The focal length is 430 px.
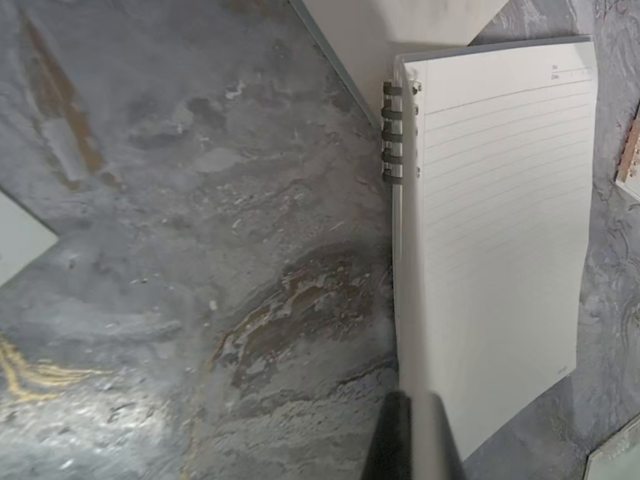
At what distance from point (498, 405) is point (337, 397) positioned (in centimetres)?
15.2

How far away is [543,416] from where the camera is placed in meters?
0.357

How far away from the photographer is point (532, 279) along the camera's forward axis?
29.2 centimetres

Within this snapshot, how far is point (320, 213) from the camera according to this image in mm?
200

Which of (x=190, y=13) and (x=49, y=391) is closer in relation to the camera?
(x=190, y=13)

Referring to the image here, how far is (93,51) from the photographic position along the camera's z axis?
0.483 feet

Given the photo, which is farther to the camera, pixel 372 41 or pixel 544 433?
pixel 544 433

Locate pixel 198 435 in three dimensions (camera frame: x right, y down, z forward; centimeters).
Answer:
(-4.7, 7.5, 20.9)

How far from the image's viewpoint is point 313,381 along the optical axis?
227 millimetres

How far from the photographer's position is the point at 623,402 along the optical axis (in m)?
0.445

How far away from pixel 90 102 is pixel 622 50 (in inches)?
13.25

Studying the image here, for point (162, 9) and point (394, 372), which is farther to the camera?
point (394, 372)

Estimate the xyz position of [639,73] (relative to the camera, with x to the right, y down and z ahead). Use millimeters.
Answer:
(262, -127, 291)

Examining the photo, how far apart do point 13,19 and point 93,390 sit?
0.386ft

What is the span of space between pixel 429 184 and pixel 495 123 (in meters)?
0.058

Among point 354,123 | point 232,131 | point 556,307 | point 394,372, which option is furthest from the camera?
point 556,307

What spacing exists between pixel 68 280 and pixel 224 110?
73 millimetres

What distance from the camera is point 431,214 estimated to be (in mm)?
225

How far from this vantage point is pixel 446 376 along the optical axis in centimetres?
27.5

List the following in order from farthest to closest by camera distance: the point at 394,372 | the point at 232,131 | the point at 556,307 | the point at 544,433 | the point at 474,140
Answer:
the point at 544,433, the point at 556,307, the point at 394,372, the point at 474,140, the point at 232,131

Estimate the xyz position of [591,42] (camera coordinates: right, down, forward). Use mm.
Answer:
(185, -126, 248)

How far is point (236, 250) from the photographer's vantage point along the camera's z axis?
189mm
